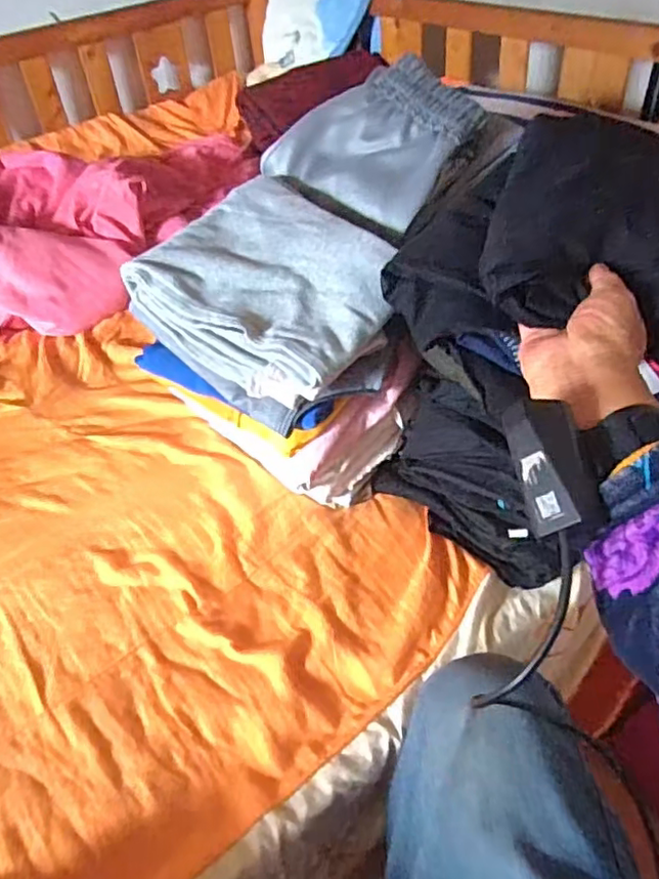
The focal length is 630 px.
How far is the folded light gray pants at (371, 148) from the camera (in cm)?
62.2
